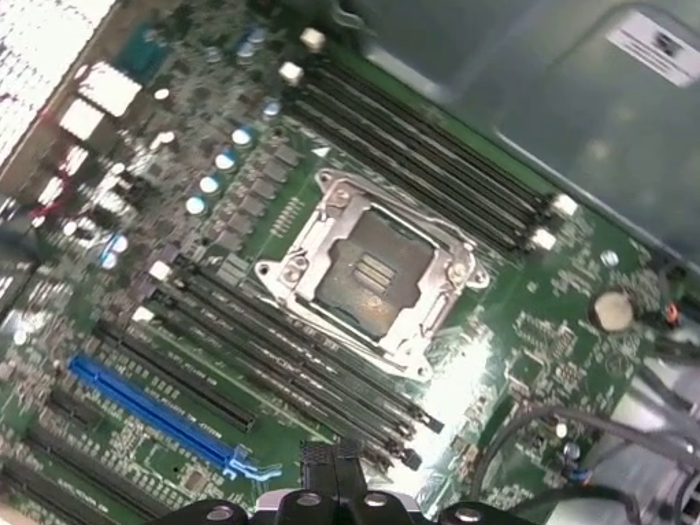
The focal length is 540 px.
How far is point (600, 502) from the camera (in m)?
0.29
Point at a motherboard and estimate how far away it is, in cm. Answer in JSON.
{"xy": [291, 257], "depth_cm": 26.9}
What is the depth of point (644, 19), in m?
0.16
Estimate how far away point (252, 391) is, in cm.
26.9
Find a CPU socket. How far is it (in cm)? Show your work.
Pixel: (373, 272)
Edge pixels: (303, 229), (447, 315)
Apparent size = √((447 - 303)² + (315 - 229)²) = 168 px
Actual size ≈ 8.5 cm
Distance from the camera = focal length × actual size / apparent size = 540 × 8.5 / 168 = 27.3 cm
